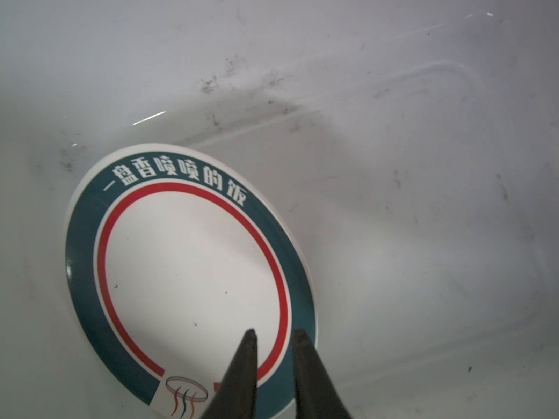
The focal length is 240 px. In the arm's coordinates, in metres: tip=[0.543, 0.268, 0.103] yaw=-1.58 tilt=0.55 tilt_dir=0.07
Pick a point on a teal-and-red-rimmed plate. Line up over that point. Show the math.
Teal-and-red-rimmed plate: pixel (185, 266)
Spot straight below the gripper: (270, 341)
Gap right in the image ≈ -0.061 m
Gap up in the image ≈ 0.018 m
Image right, in the arm's axes = (cos(yaw), sin(yaw)) = (cos(-1.58), sin(-1.58)) = (-0.009, -1.000)
Image up, in the arm's axes = (-sin(yaw), cos(yaw)) = (1.000, -0.009)
Move = gap right * image right + gap up * image up = -0.061 * (-0.009, -1.000) + 0.018 * (1.000, -0.009) = (0.019, 0.061) m
Target = tip + move = (0.543, 0.268) + (0.019, 0.061) = (0.562, 0.329) m
Distance to move = sqrt(0.019^2 + 0.061^2) = 0.064 m
Lined up before moving (within 0.02 m)? 0.064 >= 0.02, so no
